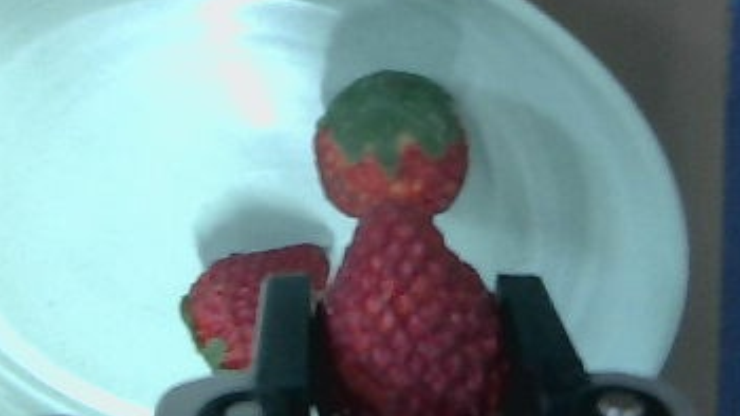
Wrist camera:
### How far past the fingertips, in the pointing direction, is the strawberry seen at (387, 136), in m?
0.034 metres

